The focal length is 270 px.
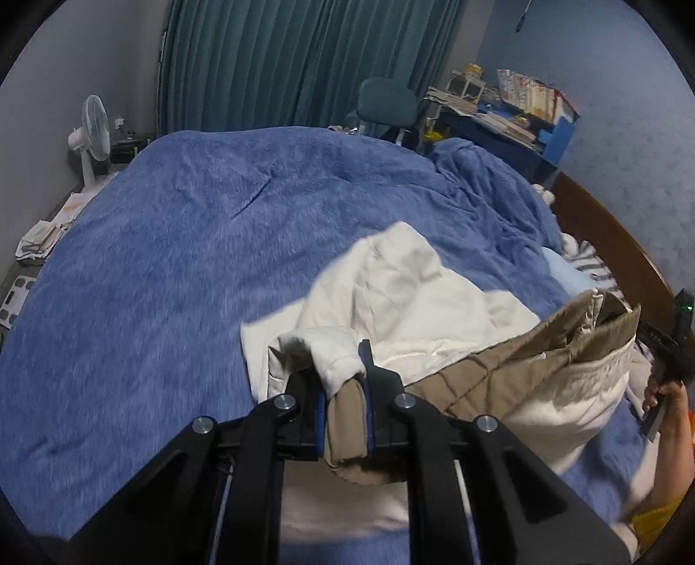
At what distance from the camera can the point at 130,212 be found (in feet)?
1.378

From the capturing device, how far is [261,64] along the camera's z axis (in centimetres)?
140.6

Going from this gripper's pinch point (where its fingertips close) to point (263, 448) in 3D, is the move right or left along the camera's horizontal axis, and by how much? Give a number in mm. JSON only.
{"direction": "left", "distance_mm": 21}

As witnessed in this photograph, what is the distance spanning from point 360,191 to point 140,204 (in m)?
0.531

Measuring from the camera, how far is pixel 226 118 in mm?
1653

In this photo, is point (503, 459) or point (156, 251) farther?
point (156, 251)

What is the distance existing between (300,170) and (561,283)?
0.857 metres

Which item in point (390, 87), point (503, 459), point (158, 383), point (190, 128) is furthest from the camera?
point (190, 128)

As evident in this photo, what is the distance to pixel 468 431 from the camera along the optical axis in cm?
6.7

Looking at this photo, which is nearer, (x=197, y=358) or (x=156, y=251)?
(x=197, y=358)

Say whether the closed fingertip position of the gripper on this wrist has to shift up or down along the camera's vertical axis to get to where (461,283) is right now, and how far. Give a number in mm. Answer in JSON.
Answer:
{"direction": "up", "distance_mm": 37}

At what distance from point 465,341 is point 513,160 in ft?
4.370

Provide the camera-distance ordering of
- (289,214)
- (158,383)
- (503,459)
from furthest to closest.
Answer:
1. (289,214)
2. (158,383)
3. (503,459)

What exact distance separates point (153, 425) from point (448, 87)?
260.7 centimetres

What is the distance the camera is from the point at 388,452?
65 mm

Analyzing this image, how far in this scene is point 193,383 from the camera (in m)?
0.266

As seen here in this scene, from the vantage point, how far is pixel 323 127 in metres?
1.821

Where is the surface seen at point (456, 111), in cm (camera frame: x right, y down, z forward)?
(64.4, -99.8, 120.6)

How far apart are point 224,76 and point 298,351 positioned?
7.297 feet

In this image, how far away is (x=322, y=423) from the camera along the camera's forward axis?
7.5cm

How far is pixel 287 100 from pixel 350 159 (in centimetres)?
149.2

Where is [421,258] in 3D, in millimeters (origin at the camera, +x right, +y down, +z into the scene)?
(113, -38, 383)

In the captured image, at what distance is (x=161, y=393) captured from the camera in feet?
0.796

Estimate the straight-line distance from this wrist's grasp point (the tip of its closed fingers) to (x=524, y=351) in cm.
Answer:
12.7

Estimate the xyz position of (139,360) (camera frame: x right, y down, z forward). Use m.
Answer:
(-0.264, 0.098, 0.258)

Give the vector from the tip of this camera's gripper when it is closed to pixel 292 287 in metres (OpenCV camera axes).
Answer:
(-0.084, -0.029, 0.292)

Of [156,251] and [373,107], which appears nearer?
[156,251]
